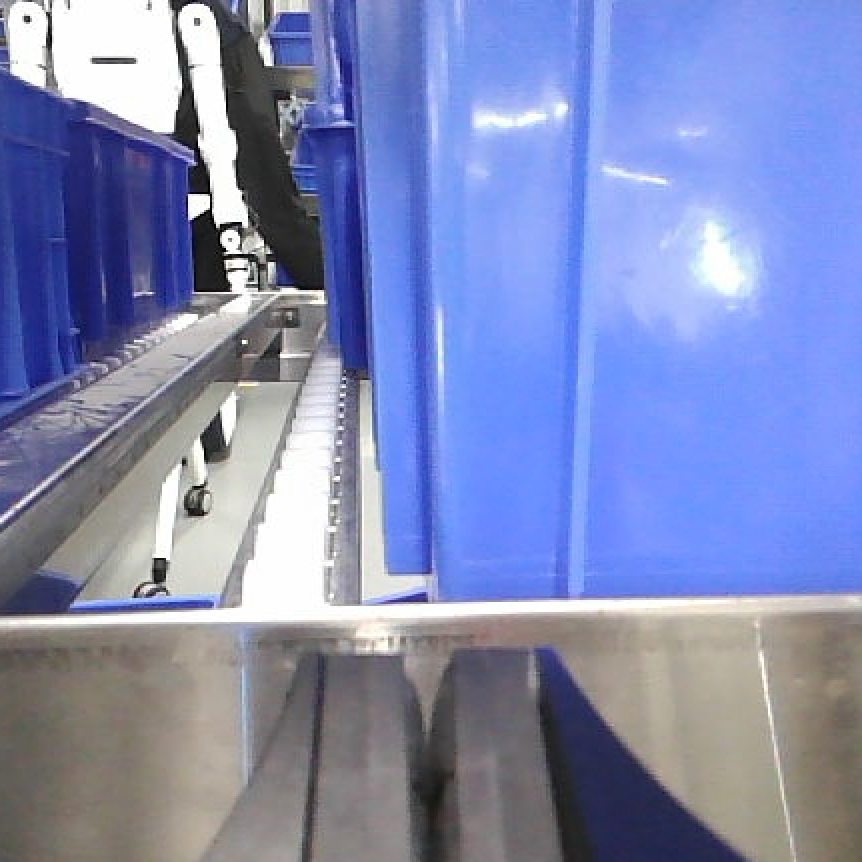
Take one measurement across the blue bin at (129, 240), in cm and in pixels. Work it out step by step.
Physical size ~ 16.7 cm
Edge pixels: (129, 125), (129, 337)
Size in pixels = 337 - 125 = 212 px
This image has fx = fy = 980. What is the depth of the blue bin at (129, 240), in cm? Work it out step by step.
Distance = focal length * physical size / size in pixels = 980 * 16.7 / 212 = 77.2 cm
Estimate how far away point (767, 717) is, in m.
0.221
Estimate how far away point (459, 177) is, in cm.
19.3
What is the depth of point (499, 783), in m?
0.089
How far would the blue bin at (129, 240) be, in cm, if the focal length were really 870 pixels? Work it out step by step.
Distance = focal length * physical size / size in pixels = 870 * 16.7 / 212 = 68.5 cm
